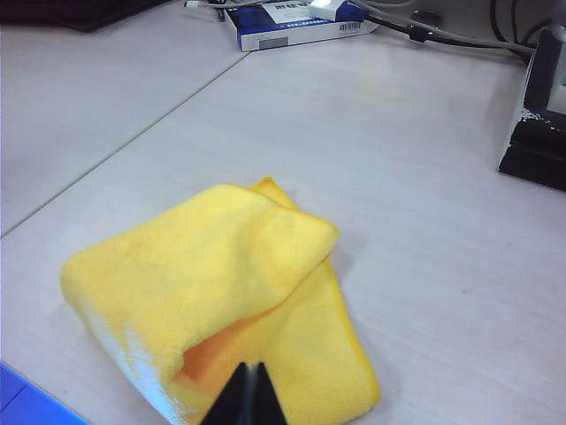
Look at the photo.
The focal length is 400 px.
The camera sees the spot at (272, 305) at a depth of 245mm.
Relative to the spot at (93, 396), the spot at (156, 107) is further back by 212mm.
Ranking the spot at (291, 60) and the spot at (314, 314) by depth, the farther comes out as the spot at (291, 60).
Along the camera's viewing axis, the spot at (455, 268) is 286mm out.
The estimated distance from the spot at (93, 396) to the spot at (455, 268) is 243mm.
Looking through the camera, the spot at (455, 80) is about 479mm away.
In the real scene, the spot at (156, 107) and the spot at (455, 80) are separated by 345mm, point to point.
